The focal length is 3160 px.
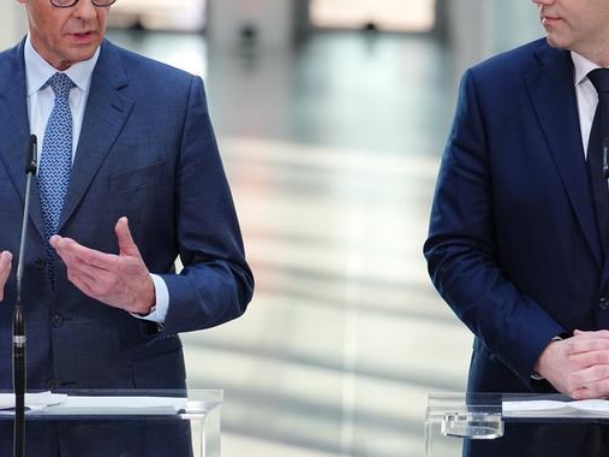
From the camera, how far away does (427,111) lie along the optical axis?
102 feet

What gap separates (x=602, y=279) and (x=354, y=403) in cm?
686

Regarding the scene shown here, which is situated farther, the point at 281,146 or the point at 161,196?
the point at 281,146

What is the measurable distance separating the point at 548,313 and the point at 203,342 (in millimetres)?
8561

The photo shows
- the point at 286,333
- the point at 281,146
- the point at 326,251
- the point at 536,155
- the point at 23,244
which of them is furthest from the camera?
the point at 281,146

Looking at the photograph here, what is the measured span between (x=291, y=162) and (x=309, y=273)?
273 inches

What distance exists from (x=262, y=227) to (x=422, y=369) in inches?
225

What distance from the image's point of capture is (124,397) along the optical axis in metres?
5.51

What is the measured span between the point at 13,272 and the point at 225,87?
28.9m

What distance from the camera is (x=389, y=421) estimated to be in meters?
12.5

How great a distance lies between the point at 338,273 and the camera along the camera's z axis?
57.0 ft

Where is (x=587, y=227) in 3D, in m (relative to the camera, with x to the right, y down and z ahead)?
(0.55, 0.00, 6.08)

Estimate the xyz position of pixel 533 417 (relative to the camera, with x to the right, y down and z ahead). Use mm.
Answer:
(384, 317, 5290)

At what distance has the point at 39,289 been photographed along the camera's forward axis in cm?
608

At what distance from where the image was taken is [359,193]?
869 inches

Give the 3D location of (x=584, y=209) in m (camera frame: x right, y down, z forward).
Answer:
(0.54, -0.04, 6.09)

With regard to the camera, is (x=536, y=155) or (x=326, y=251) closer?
(x=536, y=155)

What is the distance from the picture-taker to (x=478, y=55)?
33.3 metres

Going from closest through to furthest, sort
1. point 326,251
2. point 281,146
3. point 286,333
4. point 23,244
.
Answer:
point 23,244 < point 286,333 < point 326,251 < point 281,146

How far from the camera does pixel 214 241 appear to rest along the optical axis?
6.15m

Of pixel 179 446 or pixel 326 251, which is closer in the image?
pixel 179 446

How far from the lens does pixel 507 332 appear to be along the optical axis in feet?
19.6

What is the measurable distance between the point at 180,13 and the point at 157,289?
48.1m
